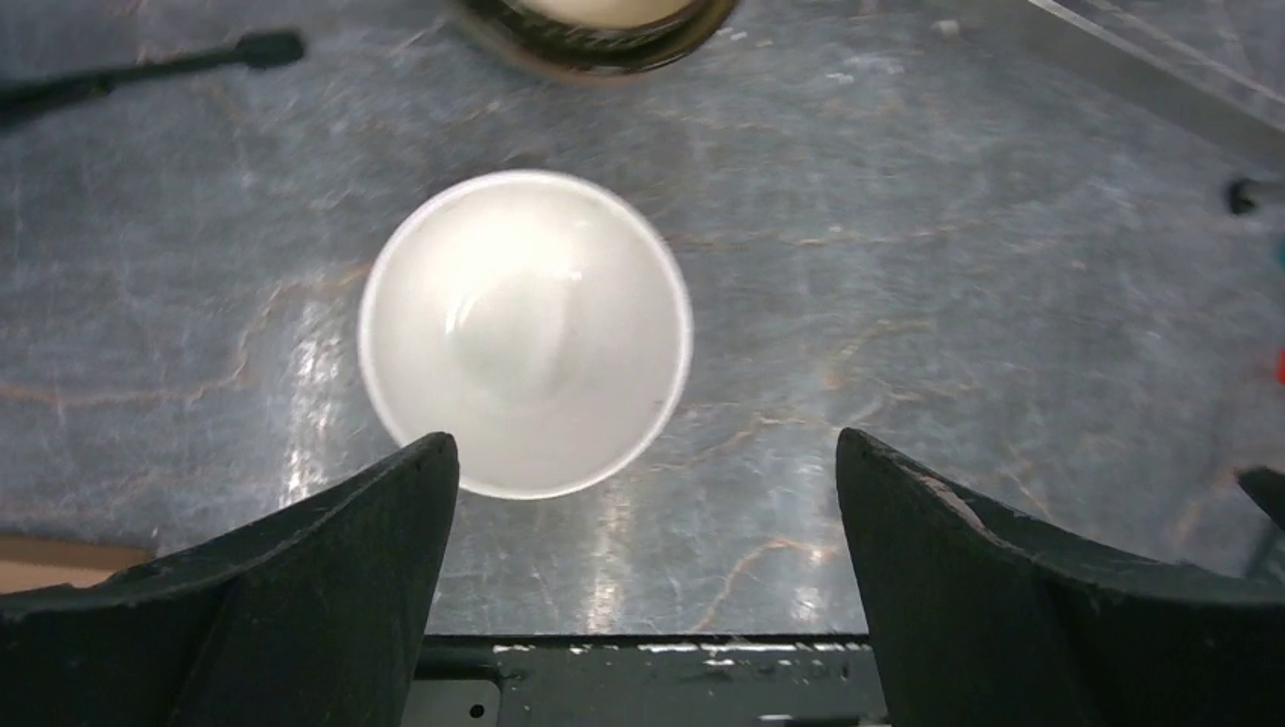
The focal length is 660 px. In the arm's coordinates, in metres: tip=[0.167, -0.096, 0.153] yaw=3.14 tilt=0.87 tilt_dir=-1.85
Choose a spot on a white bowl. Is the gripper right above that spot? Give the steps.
White bowl: at (523, 329)
Going straight down, the gripper lands at: (546, 392)
Offset right in the picture ≈ -0.008 m
Offset up in the picture ≈ 0.027 m
Picture right, in the arm's axes = (cos(yaw), sin(yaw)) = (cos(3.14), sin(3.14)) = (-1.000, 0.002)
Picture up, in the arm's axes = (-sin(yaw), cos(yaw)) = (-0.002, -1.000)
Move = offset right · picture right + offset up · picture up = -0.008 · (-1.000, 0.002) + 0.027 · (-0.002, -1.000) = (0.008, -0.027) m
New position = tip + move = (0.167, -0.096) + (0.008, -0.027) = (0.175, -0.123) m
Distance to move = √(0.008² + (-0.027)²) = 0.028 m
Lined up (within 0.02 m)? 0.028 ≥ 0.02, so no
